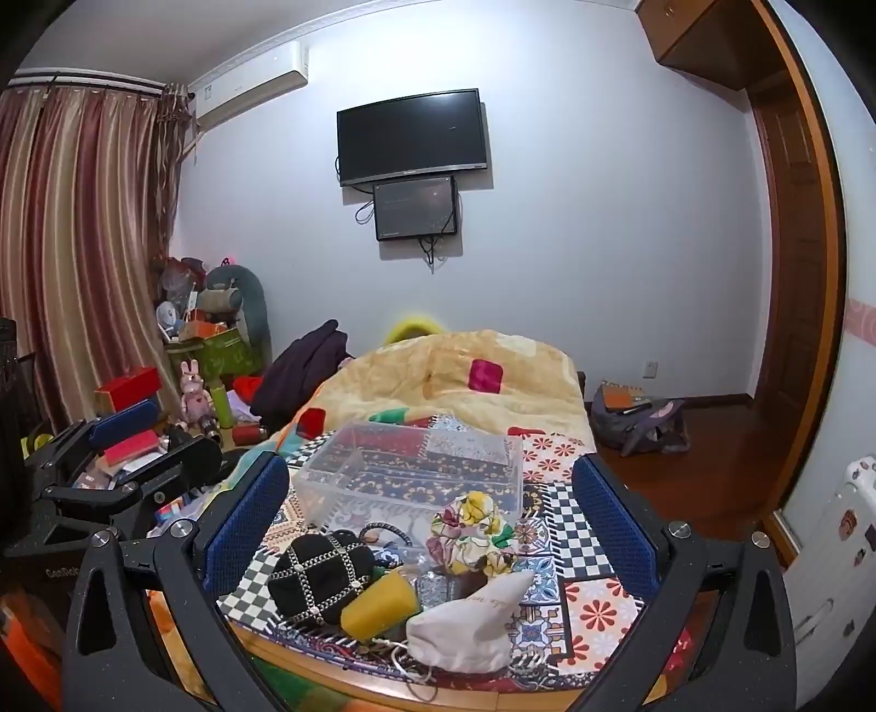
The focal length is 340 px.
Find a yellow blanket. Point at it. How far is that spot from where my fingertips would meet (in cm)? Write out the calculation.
Where the fingertips would meet: at (430, 457), depth ≈ 12.9 cm
Yellow blanket: at (466, 378), depth ≈ 85.5 cm
Ahead = object depth - fingertip depth = 85.5 - 12.9 = 72.6 cm
Right of the fingertips ≈ 9.5 cm
Down from the fingertips ≈ 0.0 cm
Straight-line distance = √(ahead² + right² + down²) = √(72.6² + 9.5² + 0.0²) = 73.2 cm
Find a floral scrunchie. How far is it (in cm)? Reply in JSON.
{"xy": [474, 534], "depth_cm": 27.7}
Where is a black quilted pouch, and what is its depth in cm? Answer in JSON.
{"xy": [321, 570], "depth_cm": 26.2}
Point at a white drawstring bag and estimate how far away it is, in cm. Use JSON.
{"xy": [474, 625], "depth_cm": 19.3}
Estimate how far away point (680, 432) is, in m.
1.222
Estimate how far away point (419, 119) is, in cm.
128.9
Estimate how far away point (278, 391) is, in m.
0.956
